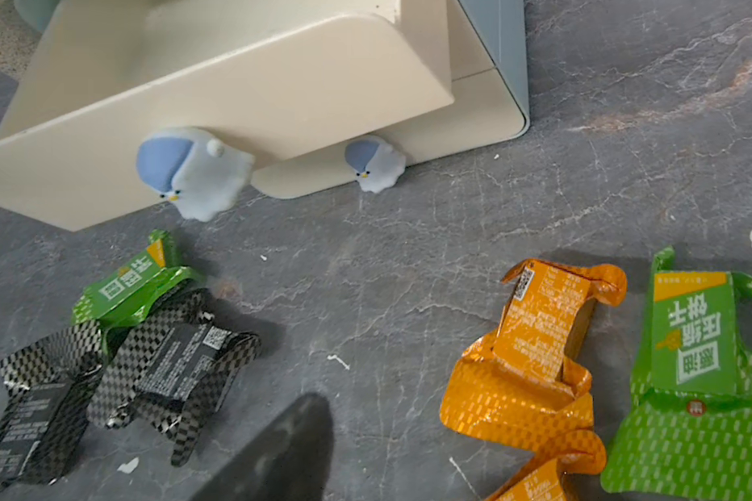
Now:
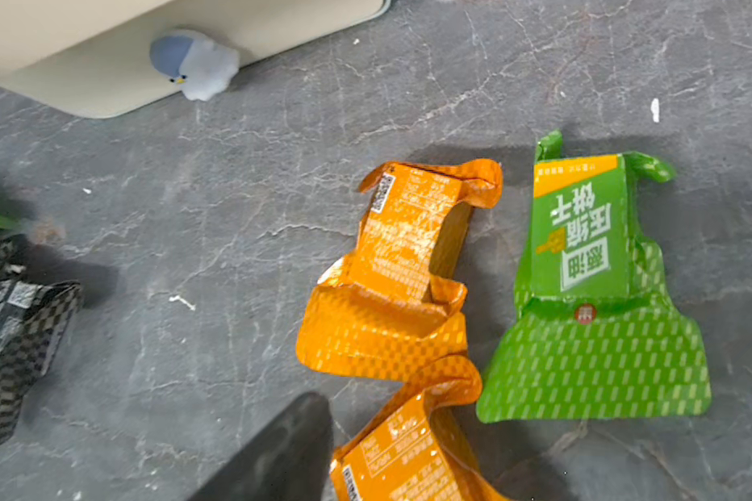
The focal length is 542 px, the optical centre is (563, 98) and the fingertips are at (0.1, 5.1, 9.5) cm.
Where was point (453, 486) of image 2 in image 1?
out of view
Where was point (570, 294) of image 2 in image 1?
[683, 389]
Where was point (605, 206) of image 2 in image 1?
[716, 315]
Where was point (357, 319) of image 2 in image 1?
[498, 390]
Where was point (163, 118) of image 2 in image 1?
[332, 203]
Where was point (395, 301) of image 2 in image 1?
[530, 378]
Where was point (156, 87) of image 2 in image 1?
[334, 178]
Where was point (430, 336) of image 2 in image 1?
[562, 411]
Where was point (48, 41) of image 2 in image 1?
[335, 141]
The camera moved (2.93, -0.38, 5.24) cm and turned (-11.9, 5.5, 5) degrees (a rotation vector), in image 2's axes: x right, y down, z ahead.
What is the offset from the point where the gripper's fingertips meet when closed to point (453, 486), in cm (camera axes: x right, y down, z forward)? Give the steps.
Match in image 1: out of view, so can't triangulate
Estimated depth ≈ 15.4 cm
Right of the camera ≈ -3.1 cm
Down from the camera ≈ 10.3 cm
Offset = (right, down, depth) - fingertips = (-3.1, 10.3, 15.4) - (0.1, 5.1, 9.5) = (-3.2, 5.2, 5.9) cm
Between the fingers? no
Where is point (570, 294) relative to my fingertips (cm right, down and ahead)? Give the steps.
Match in image 1: (683, 389)
Lens distortion: small
Without the rotation = (683, 389) rotated by (11.9, -5.5, -5) degrees = (640, 245)
Parallax in x = 640 - 570 = 70 px
Pixels from centre = 640 - 563 = 77 px
Depth = (focal length × move right - pixels from centre × move ahead) / parallax = (542 × 2.93 - 77 × 5.24) / 70 = (1588.06 - 403.48) / 70 = 1184.58 / 70 = 16.9 cm
Right of the camera ≈ 0.2 cm
Down from the camera ≈ 5.7 cm
Offset = (right, down, depth) - fingertips = (0.2, 5.7, 16.9) - (0.1, 5.1, 9.5) = (0.1, 0.6, 7.4) cm
Between the fingers? no
